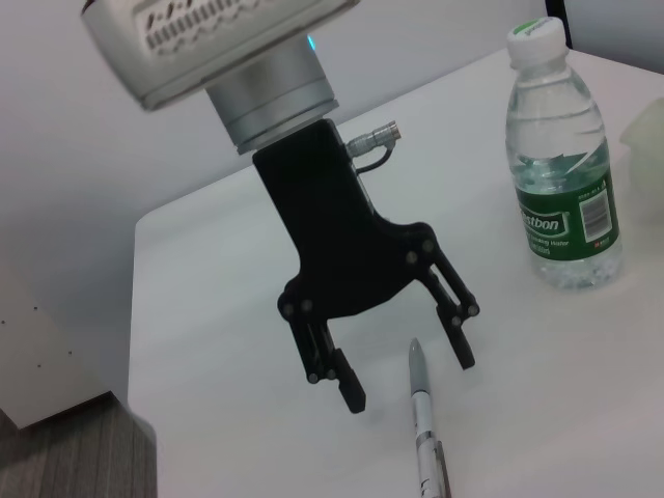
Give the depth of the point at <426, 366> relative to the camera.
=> Approx. 42.5 centimetres.
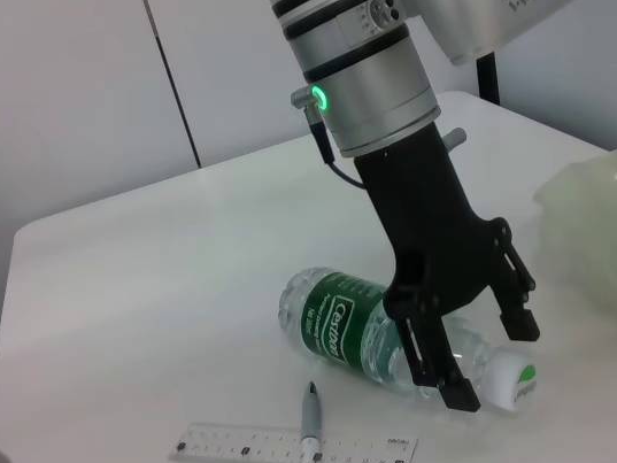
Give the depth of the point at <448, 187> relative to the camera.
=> Approx. 33.5 centimetres.
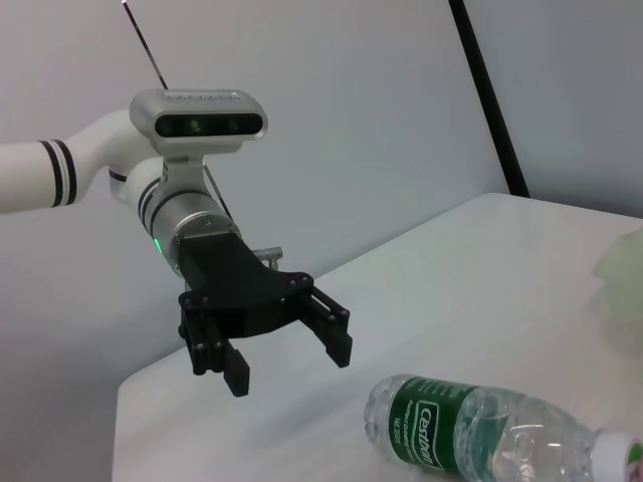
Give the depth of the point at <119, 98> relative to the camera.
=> Approx. 74.1 centimetres.
